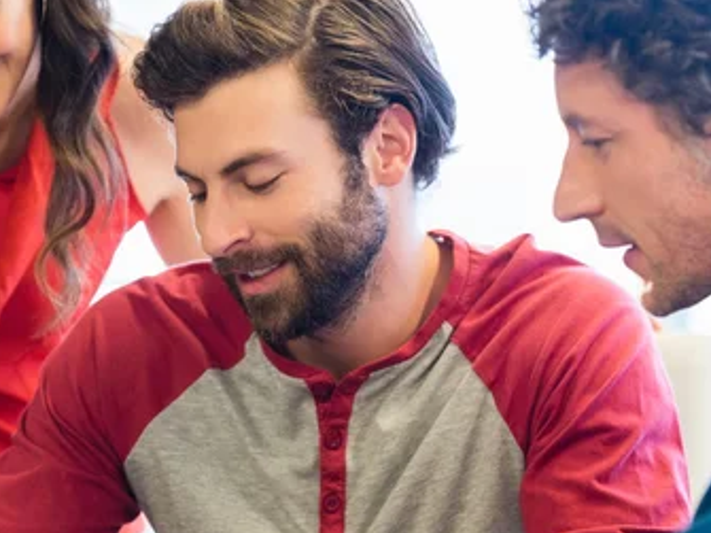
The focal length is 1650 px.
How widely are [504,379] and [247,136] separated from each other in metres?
0.34

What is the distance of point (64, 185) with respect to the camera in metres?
1.86

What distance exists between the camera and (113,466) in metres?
1.63

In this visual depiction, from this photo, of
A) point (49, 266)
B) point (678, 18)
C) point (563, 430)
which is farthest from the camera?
point (49, 266)

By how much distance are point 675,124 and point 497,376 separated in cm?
39

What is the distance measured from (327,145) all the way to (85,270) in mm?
402

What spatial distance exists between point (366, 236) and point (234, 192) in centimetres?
14

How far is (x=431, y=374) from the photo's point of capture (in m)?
1.56

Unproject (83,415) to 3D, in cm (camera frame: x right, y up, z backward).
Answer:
(-27, -15, -162)

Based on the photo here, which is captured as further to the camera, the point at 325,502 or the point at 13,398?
the point at 13,398

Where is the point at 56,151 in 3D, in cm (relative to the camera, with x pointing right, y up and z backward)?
(-34, 13, -187)

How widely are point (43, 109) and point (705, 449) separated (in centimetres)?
83

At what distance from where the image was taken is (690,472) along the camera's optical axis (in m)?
1.70

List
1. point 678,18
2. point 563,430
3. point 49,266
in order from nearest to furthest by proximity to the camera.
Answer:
point 678,18, point 563,430, point 49,266

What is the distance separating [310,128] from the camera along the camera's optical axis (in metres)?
1.63

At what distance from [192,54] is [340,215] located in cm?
22

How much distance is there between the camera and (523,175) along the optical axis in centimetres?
342

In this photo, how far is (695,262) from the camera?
121 centimetres

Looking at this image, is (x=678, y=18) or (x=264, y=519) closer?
(x=678, y=18)

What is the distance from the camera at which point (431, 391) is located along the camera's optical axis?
1546mm

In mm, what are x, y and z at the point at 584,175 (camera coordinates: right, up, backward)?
(170, 68, -1242)

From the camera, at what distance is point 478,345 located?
1.55 metres

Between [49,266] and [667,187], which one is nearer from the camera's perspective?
[667,187]
